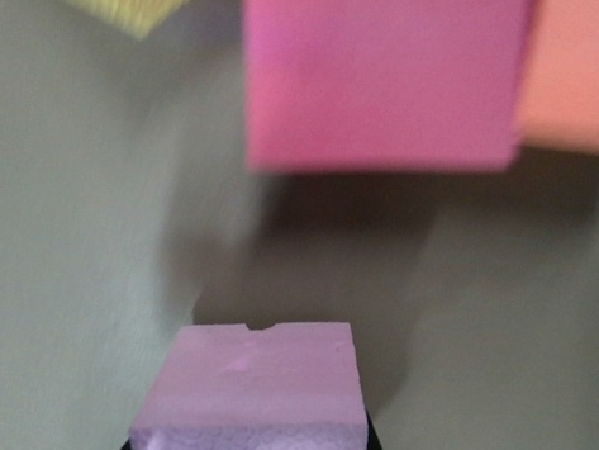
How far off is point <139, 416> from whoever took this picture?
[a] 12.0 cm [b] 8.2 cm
[a]
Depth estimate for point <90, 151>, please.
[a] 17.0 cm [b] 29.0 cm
[a]
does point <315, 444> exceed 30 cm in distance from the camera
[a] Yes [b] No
[b]
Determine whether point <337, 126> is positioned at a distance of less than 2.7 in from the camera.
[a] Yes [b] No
[b]
